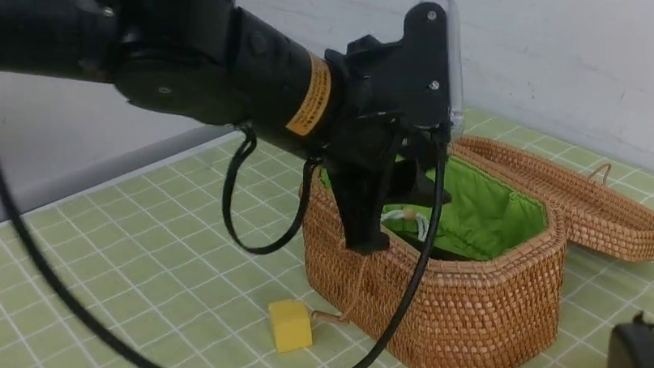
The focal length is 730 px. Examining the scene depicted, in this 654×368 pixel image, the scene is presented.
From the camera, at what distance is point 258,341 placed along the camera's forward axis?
0.73m

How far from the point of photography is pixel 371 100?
437 mm

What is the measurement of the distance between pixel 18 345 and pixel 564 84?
758mm

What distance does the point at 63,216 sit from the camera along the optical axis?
990mm

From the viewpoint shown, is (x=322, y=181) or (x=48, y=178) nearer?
(x=322, y=181)

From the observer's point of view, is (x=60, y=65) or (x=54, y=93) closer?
(x=60, y=65)

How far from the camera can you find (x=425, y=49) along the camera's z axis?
0.42m

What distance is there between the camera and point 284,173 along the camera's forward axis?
103.4 cm

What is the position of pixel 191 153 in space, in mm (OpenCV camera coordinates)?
(-202, -45, 1121)

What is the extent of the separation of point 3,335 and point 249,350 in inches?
10.27

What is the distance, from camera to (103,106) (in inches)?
47.94

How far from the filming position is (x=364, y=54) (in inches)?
17.20

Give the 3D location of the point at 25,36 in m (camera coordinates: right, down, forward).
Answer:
(-0.136, -0.067, 0.346)

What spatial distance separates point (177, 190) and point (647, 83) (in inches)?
25.03

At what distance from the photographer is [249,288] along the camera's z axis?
0.80 metres

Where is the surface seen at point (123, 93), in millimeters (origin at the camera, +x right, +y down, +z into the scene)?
(-98, -44, 367)

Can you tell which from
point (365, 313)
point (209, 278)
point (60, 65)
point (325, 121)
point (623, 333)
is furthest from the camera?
point (209, 278)

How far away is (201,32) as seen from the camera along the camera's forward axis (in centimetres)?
35.7

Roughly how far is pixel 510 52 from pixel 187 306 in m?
0.60

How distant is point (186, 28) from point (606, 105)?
0.77 m

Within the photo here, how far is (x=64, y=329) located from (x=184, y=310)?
0.12 m

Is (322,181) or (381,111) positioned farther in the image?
(322,181)

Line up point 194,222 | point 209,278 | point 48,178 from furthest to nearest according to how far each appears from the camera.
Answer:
1. point 48,178
2. point 194,222
3. point 209,278
